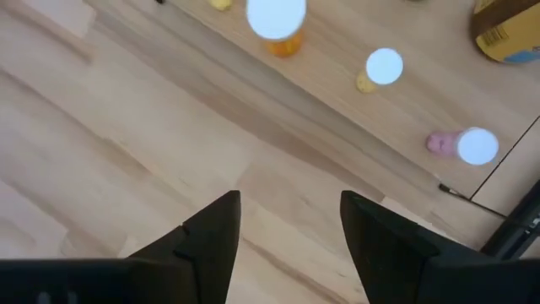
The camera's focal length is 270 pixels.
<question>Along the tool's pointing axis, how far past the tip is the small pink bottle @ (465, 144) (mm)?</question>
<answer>94 millimetres ahead.</answer>
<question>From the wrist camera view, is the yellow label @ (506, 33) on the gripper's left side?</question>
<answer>No.</answer>
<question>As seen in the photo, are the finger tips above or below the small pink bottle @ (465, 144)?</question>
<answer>In the photo, the finger tips are below the small pink bottle @ (465, 144).</answer>
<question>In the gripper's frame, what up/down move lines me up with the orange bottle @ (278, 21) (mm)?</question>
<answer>The gripper's vertical error to the orange bottle @ (278, 21), expressed in its own frame, is 78 millimetres up.</answer>
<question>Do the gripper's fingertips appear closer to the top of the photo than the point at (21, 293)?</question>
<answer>Yes.</answer>
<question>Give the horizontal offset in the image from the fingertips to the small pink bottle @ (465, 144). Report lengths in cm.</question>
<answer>13.6 centimetres to the right to line up with the small pink bottle @ (465, 144).</answer>
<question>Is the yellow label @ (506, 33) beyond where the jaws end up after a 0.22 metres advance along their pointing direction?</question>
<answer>No.</answer>
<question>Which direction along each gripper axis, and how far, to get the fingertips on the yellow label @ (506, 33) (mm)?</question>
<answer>In the end effector's own frame, reaching the yellow label @ (506, 33) takes a move of 172 millimetres to the right, 70 millimetres up and 130 millimetres forward.</answer>
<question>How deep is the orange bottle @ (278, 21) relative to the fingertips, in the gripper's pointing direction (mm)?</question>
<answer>It's 133 millimetres.</answer>
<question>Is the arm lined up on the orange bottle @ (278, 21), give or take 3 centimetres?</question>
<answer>No.</answer>
